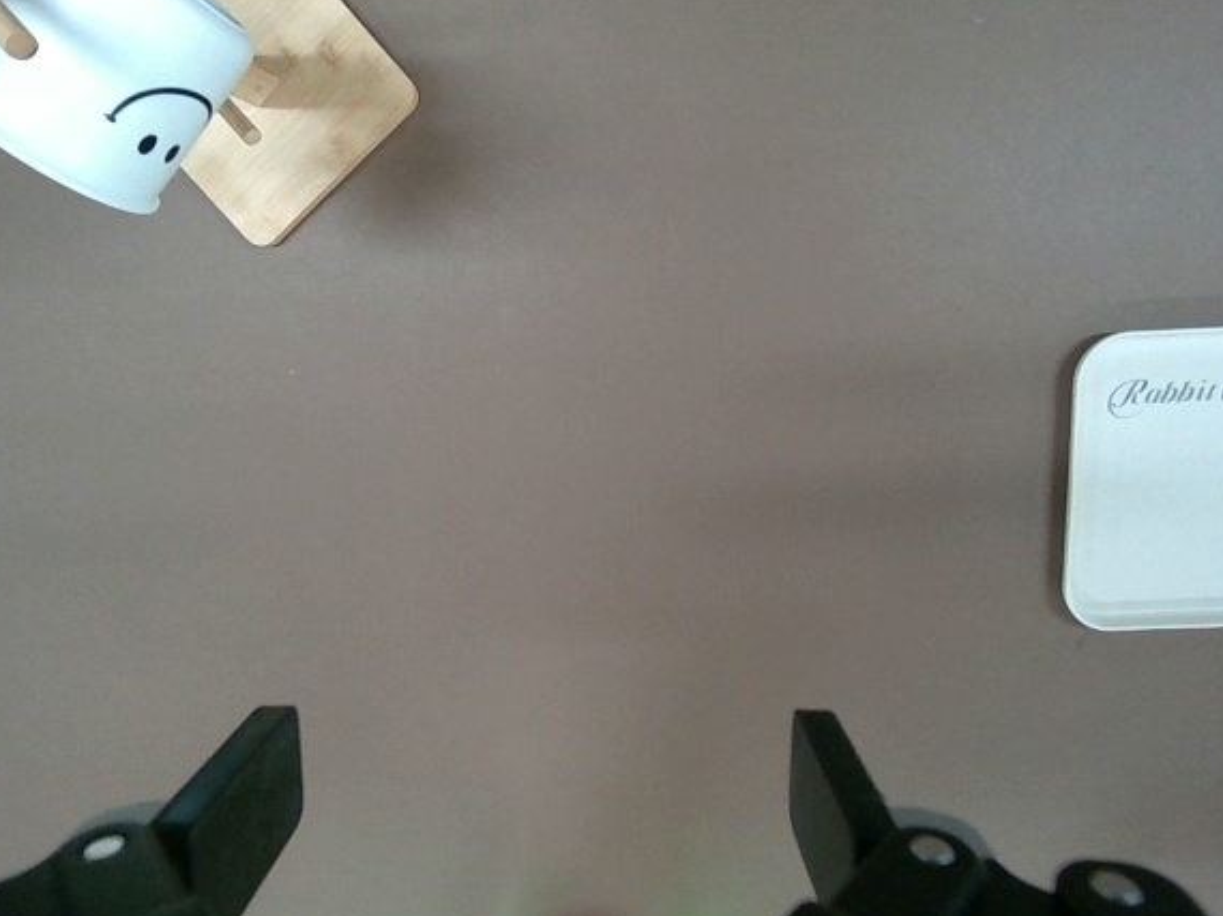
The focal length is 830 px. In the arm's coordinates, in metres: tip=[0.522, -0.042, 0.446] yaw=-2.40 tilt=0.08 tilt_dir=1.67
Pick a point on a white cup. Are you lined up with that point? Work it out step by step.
White cup: pixel (142, 56)
Where the gripper would land: (616, 428)
Offset right in the picture ~ -0.166 m
Offset up in the picture ~ 0.186 m
Picture right, in the arm's axes = (cos(yaw), sin(yaw)) = (cos(-2.40), sin(-2.40)) = (-0.737, -0.675)
Picture up, in the arm's axes = (-sin(yaw), cos(yaw)) = (0.675, -0.737)
Move = offset right * picture right + offset up * picture up = -0.166 * (-0.737, -0.675) + 0.186 * (0.675, -0.737) = (0.248, -0.025) m
Goal = tip + move = (0.522, -0.042) + (0.248, -0.025) = (0.770, -0.067) m
Length of the move = sqrt(0.248**2 + (-0.025)**2) = 0.249 m
Lined up (within 0.02 m)? 0.249 >= 0.02, so no
